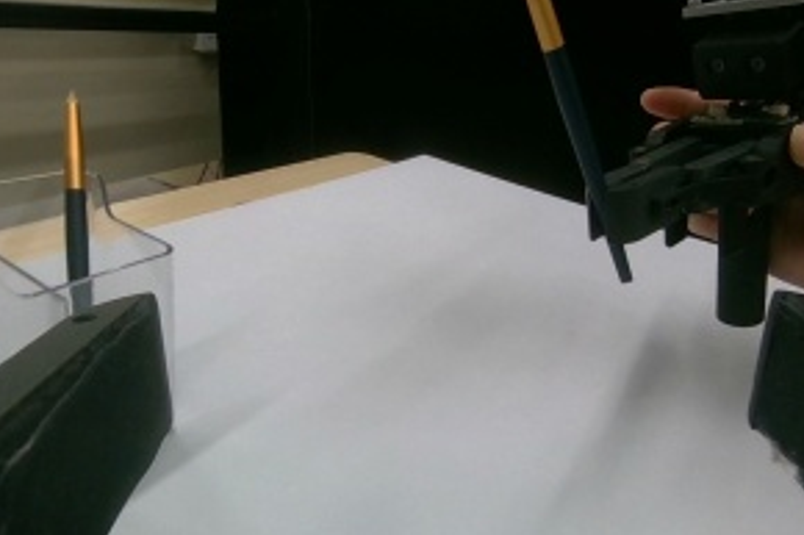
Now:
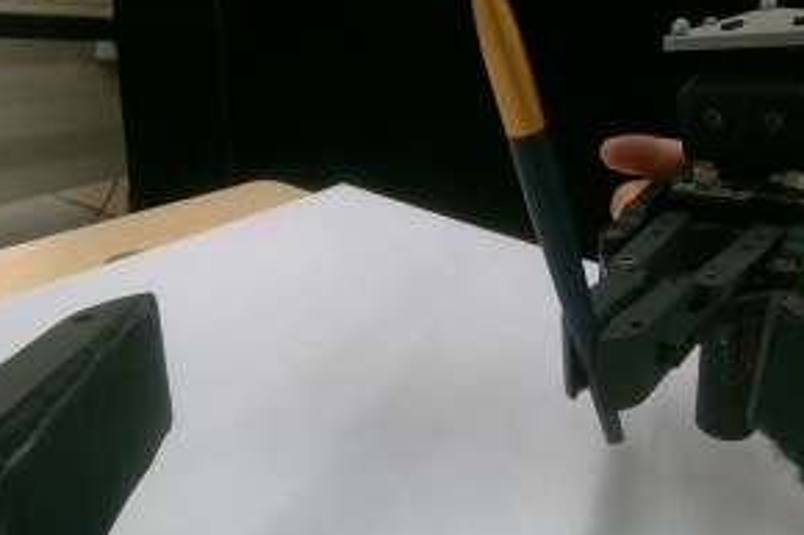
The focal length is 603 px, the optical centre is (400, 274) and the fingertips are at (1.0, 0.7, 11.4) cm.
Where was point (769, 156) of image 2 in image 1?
[756, 90]
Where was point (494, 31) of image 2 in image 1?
out of view
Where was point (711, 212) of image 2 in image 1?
[716, 136]
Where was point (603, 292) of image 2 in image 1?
[617, 173]
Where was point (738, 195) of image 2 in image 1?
[736, 121]
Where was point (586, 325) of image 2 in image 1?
[599, 188]
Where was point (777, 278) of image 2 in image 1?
[746, 167]
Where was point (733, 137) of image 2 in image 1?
[731, 77]
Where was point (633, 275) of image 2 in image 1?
[643, 166]
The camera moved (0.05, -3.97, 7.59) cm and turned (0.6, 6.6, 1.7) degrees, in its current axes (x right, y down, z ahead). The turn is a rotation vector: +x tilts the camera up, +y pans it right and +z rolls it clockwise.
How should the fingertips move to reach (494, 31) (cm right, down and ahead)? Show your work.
In image 1: out of view, so can't triangulate
Estimated depth ≈ 10.9 cm
Right of the camera = (x - centre x) × depth / focal length = (494 - 400) × 10.9 / 603 = 1.7 cm
Down from the camera = (y - centre y) × depth / focal length = (31 - 274) × 10.9 / 603 = -4.4 cm
From the fingertips = (right, down, depth) - fingertips = (1.7, -4.4, 10.9) - (1.0, 0.7, 11.4) = (0.7, -5.1, -0.5) cm
Between the fingers? no
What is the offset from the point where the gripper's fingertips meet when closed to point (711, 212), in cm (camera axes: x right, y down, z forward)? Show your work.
In image 1: (716, 136)
Lens distortion: small
Without the rotation = (716, 136) rotated by (-0.6, -6.6, -1.7) degrees = (628, 142)
Disparity in x = 628 - 711 = -83 px
Pixels from centre = 628 - 400 = 228 px
Depth = (focal length × move right - pixels from centre × move ahead) / disparity = (603 × 0.05 - 228 × 7.59) / (-83) = (30.15 - 1730.52) / (-83) = -1700.37 / (-83) = 20.5 cm
Right of the camera = (x - centre x) × depth / focal length = (711 - 400) × 20.5 / 603 = 10.6 cm
Down from the camera = (y - centre y) × depth / focal length = (212 - 274) × 20.5 / 603 = -2.1 cm
From the fingertips = (right, down, depth) - fingertips = (10.6, -2.1, 20.5) - (1.0, 0.7, 11.4) = (9.6, -2.8, 9.1) cm
Between the fingers? no
